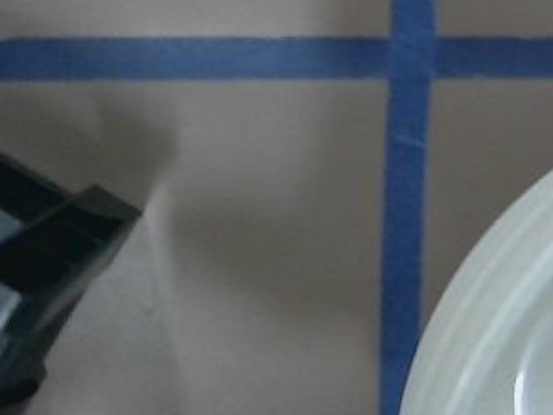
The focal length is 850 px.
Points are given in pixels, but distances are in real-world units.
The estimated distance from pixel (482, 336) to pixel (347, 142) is 0.075 meters.
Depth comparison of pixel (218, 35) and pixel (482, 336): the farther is pixel (218, 35).
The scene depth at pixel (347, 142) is 0.202 meters.
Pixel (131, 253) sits 0.208 meters from the camera.
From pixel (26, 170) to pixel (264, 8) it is 0.066 meters.
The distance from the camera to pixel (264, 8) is 0.198 meters.
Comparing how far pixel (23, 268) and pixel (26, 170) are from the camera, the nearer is pixel (23, 268).
